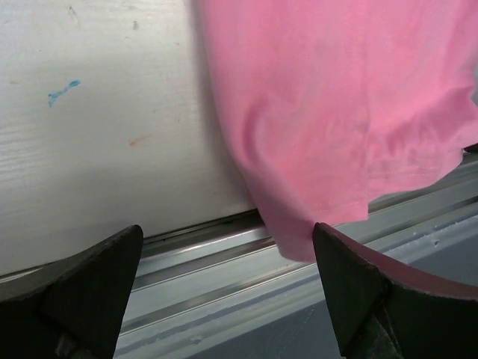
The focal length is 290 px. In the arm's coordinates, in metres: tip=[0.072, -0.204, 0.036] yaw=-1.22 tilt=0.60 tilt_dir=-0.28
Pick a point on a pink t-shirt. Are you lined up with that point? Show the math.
Pink t-shirt: pixel (336, 112)
Spot straight below the gripper: (210, 205)
Gap right in the image ≈ 0.076 m
Gap up in the image ≈ 0.053 m
Image right, in the arm's axes = (cos(yaw), sin(yaw)) = (cos(-1.22), sin(-1.22)) = (0.344, -0.939)
Image up, in the arm's axes = (-sin(yaw), cos(yaw)) = (0.939, 0.344)
Move = gap right · image right + gap up · image up = 0.076 · (0.344, -0.939) + 0.053 · (0.939, 0.344) = (0.076, -0.053) m
Goal = tip + move = (0.072, -0.204) + (0.076, -0.053) = (0.148, -0.257) m
Length of the move = √(0.076² + (-0.053)²) = 0.093 m
Lined up (within 0.02 m)? 0.093 ≥ 0.02, so no
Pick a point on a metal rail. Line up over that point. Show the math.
Metal rail: pixel (209, 258)
Spot straight below the gripper: (210, 205)
Gap right in the image ≈ -0.002 m
Gap up in the image ≈ -0.035 m
Image right, in the arm's axes = (cos(yaw), sin(yaw)) = (cos(-1.22), sin(-1.22)) = (0.344, -0.939)
Image up, in the arm's axes = (-sin(yaw), cos(yaw)) = (0.939, 0.344)
Move = gap right · image right + gap up · image up = -0.002 · (0.344, -0.939) + (-0.035) · (0.939, 0.344) = (-0.034, -0.010) m
Goal = tip + move = (0.072, -0.204) + (-0.034, -0.010) = (0.038, -0.214) m
Length of the move = √((-0.034)² + (-0.010)²) = 0.035 m
Lined up to begin with (within 0.02 m)? 0.035 ≥ 0.02, so no
